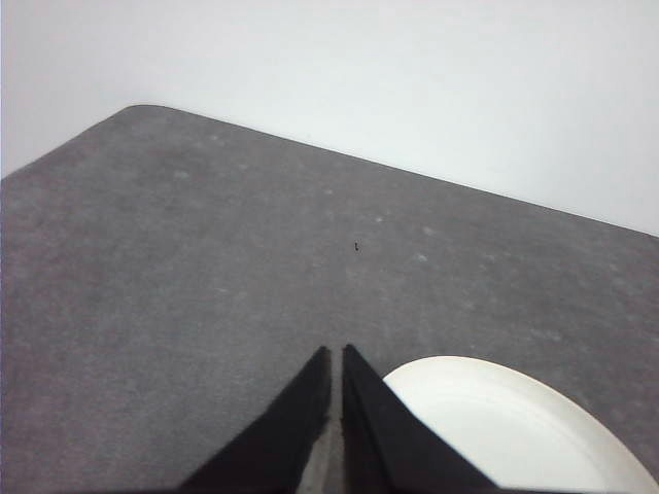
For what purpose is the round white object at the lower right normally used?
It is normally used for serving or holding food.
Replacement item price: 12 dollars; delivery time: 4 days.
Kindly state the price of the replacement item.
12 dollars
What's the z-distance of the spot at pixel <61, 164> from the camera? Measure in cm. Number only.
49
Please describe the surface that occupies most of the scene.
A dark grey, flat surface
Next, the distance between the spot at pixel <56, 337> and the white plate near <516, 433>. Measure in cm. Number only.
32
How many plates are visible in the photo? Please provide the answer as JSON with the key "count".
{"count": 1}
